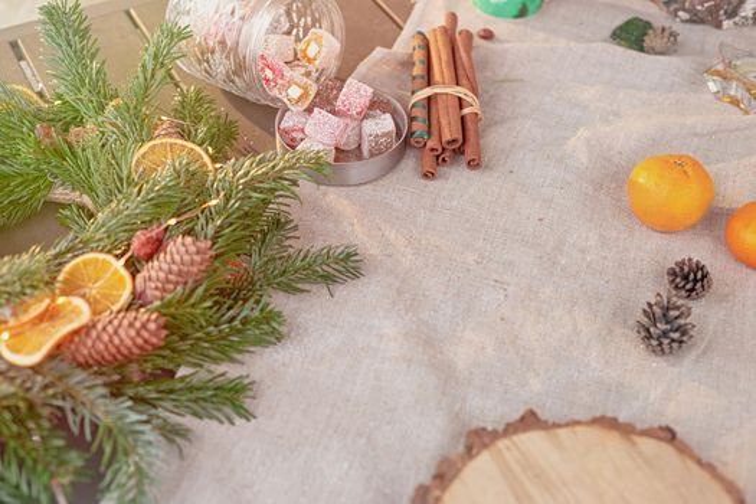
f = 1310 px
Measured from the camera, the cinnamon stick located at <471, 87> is 104.3 cm away.
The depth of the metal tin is 97.1 cm.
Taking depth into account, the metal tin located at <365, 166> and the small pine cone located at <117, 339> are 26.6 cm apart.
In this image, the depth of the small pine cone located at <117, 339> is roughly 78.2 cm.
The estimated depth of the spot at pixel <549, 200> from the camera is 97.0 cm.
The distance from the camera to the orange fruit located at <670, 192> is 92.1 cm.
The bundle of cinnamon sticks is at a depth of 101.8 cm.
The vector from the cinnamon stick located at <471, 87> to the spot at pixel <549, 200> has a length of 13.0 cm.
